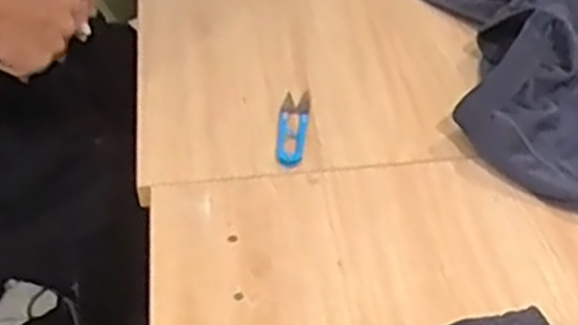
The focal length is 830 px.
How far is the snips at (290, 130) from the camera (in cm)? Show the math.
Edges: (303, 92), (291, 168)
Physical size: about 7.9 cm
Size in the image = sqrt((303 - 291)^2 + (168 - 92)^2) = 77 px
Depth = focal length * physical size / size in the image = 830 * 7.9 / 77 = 85.2 cm
